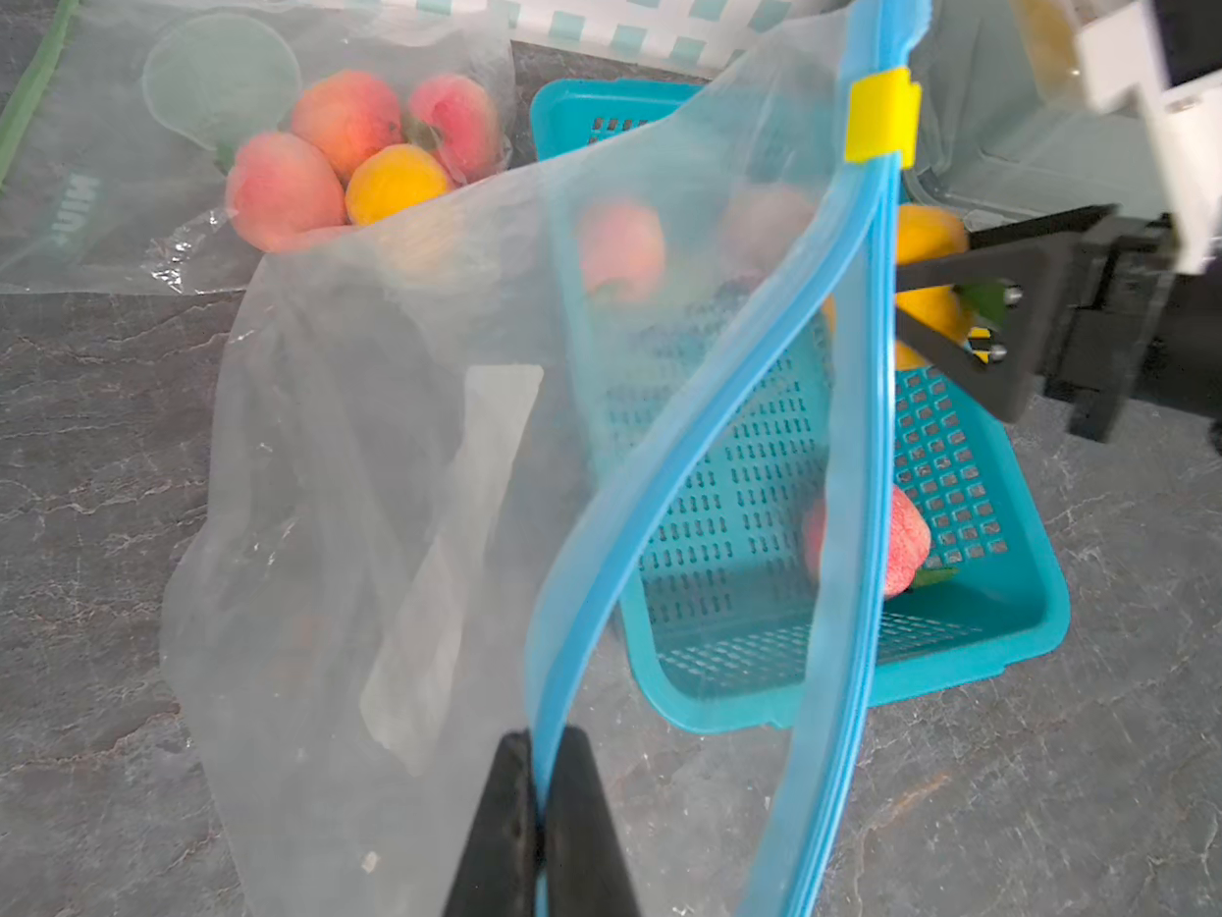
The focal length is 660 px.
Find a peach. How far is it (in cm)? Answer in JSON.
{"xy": [345, 113], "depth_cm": 41.9}
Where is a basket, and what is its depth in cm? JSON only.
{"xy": [718, 596], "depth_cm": 42.5}
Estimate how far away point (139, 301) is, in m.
0.398
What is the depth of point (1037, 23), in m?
0.412
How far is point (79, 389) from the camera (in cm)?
37.2
